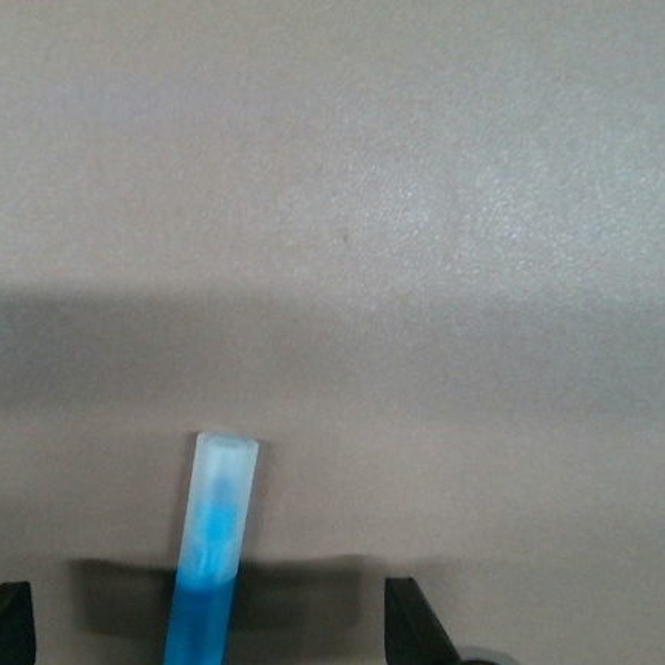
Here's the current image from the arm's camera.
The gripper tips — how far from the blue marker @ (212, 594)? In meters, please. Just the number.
0.016
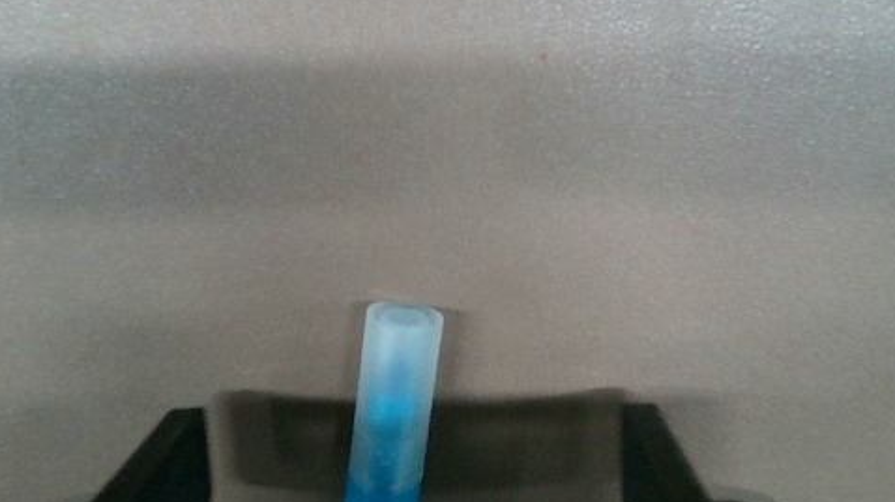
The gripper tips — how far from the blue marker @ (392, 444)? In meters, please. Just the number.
0.022
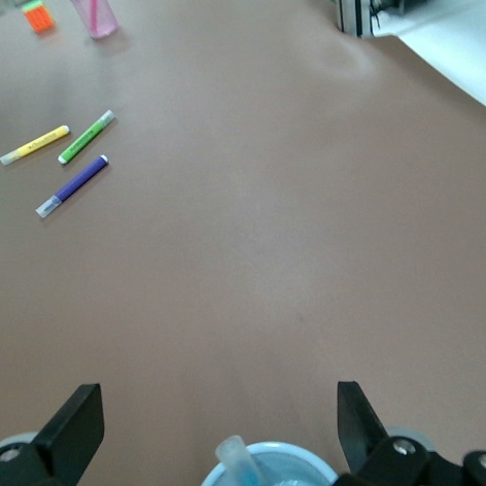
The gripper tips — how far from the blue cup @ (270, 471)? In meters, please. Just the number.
0.117
